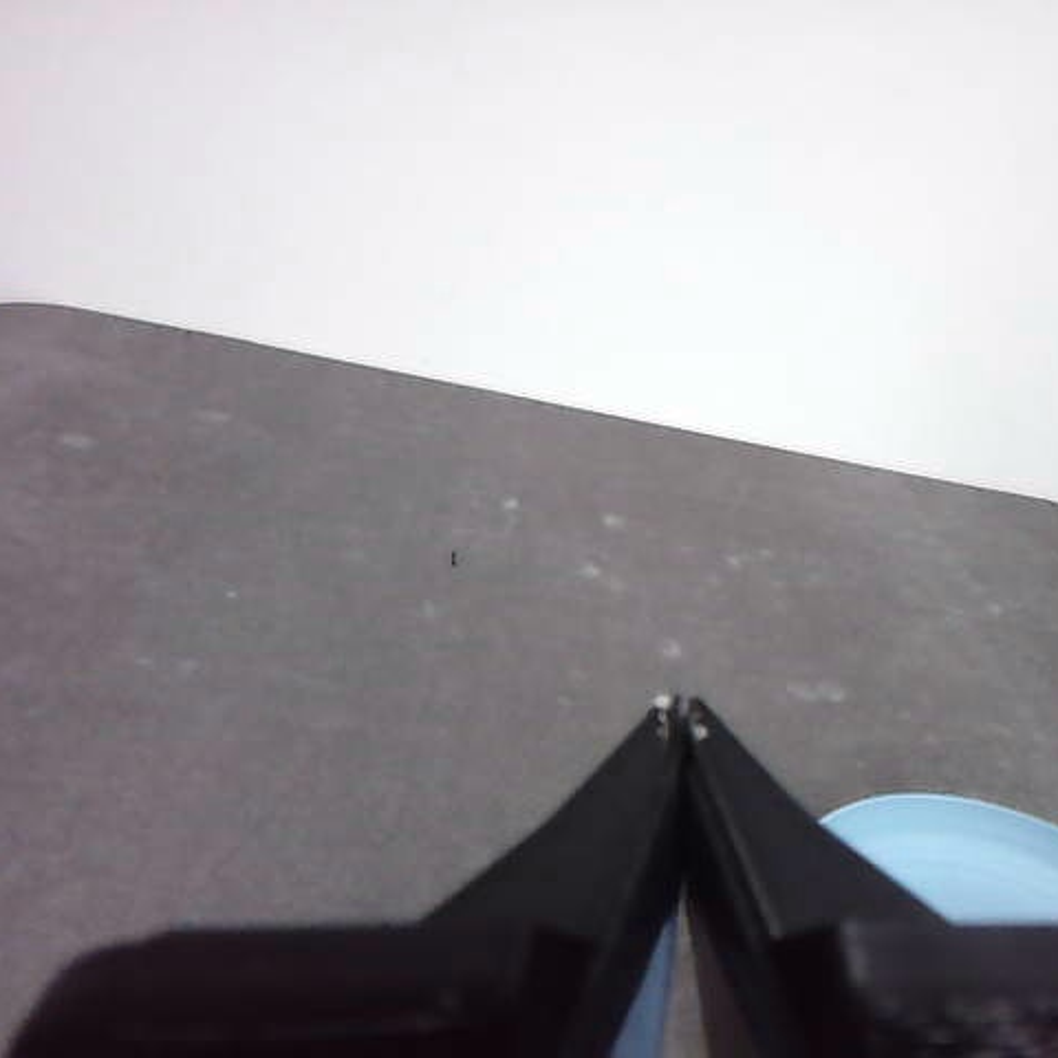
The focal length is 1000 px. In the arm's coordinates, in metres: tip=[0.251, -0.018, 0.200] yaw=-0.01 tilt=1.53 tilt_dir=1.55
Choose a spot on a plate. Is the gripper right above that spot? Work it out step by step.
Plate: at (992, 867)
Going straight down, the gripper lands: below the image
Error right in the image ~ 0.179 m
Error up in the image ~ 0.219 m
Image right, in the arm's axes = (cos(yaw), sin(yaw)) = (cos(-0.01), sin(-0.01)) = (1.000, -0.010)
Image up, in the arm's axes = (-sin(yaw), cos(yaw)) = (0.010, 1.000)
Move = error right * image right + error up * image up = 0.179 * (1.000, -0.010) + 0.219 * (0.010, 1.000) = (0.181, 0.217) m
New position = tip + move = (0.251, -0.018) + (0.181, 0.217) = (0.432, 0.199) m
Distance to move = sqrt(0.181**2 + 0.217**2) = 0.283 m
Lined up (within 0.02 m)? 0.283 >= 0.02, so no
